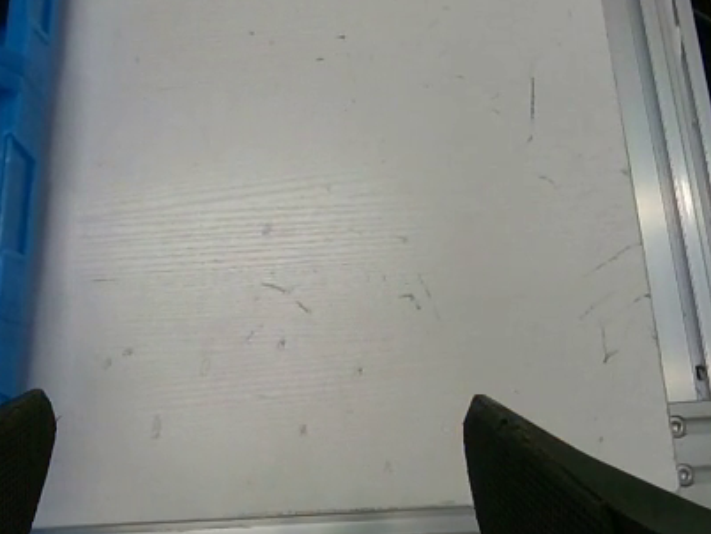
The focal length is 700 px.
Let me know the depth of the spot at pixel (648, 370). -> 43.5 centimeters
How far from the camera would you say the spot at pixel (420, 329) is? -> 43.9 centimeters
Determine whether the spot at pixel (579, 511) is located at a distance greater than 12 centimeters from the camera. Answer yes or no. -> no
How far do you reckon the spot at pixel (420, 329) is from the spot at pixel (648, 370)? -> 13.9 centimeters
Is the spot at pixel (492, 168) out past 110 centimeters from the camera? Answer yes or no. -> no
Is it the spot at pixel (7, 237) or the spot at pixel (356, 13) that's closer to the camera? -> the spot at pixel (7, 237)
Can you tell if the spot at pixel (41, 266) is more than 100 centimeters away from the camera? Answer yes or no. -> no
